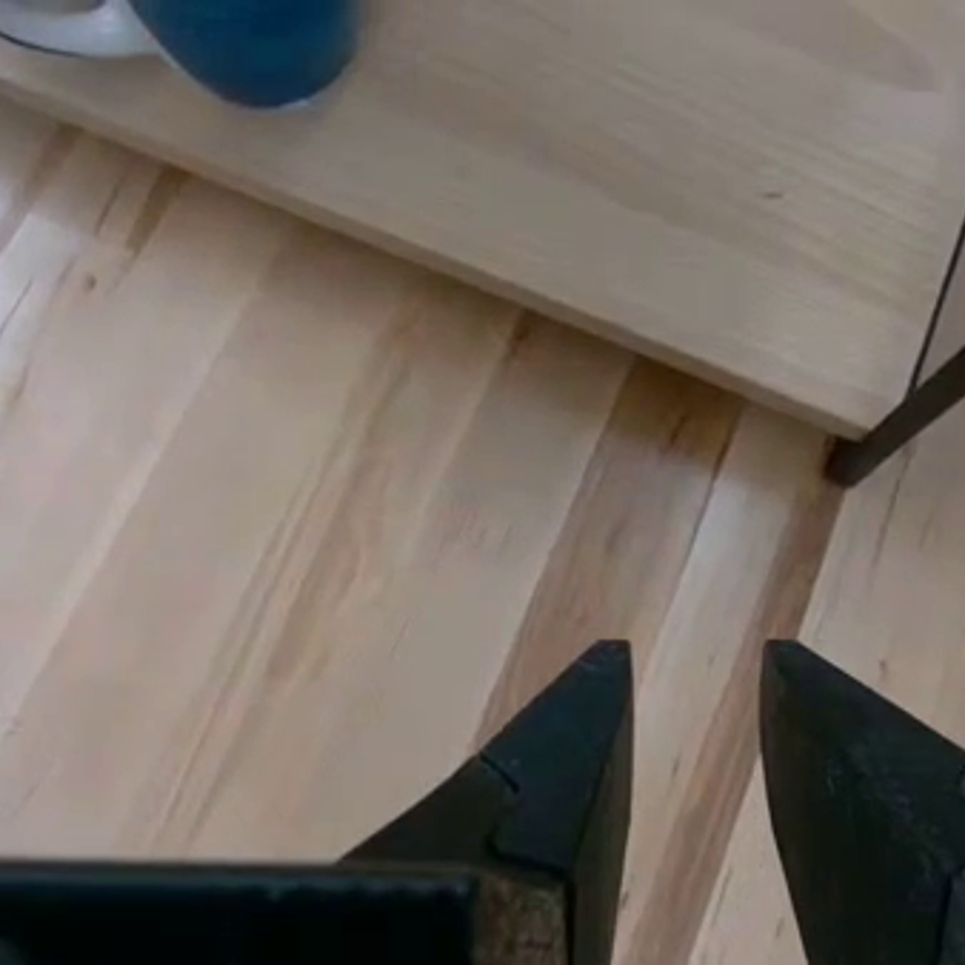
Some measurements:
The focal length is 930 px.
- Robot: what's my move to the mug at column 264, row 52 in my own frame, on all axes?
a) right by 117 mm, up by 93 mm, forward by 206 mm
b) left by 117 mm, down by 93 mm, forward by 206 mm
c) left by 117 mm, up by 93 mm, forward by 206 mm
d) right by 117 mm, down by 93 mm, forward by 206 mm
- c
